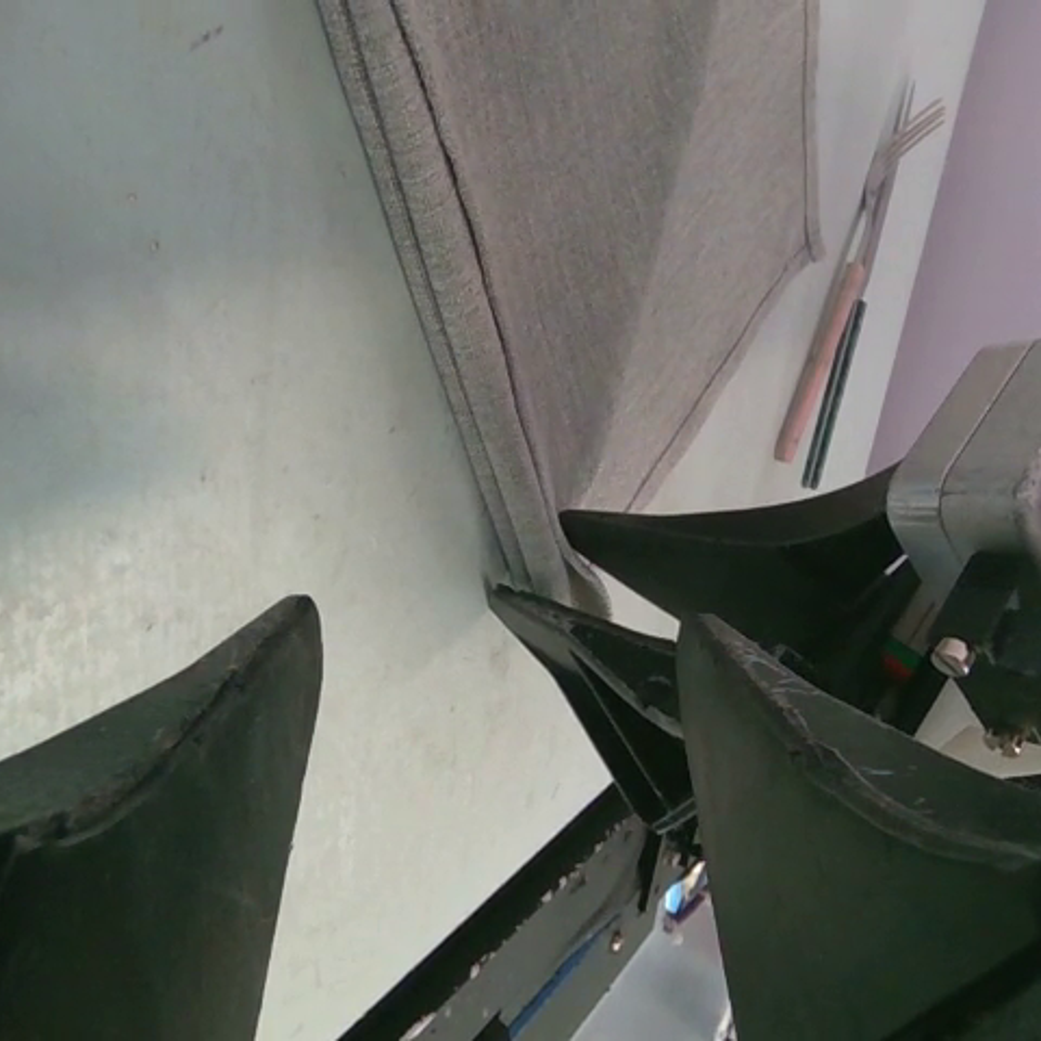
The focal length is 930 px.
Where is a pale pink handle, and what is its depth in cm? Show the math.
Pixel: (812, 384)
Endpoints: (785, 460), (854, 264)
Size in the image = sqrt((854 - 785)^2 + (460 - 264)^2) = 208 px
Actual size ≈ 11.6 cm
Distance from the camera = focal length * actual size / size in the image = 930 * 11.6 / 208 = 51.9 cm
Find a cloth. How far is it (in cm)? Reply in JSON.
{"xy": [588, 129], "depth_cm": 25.0}
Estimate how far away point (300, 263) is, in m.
0.177
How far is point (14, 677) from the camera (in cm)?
15.0
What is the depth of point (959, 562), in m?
0.136
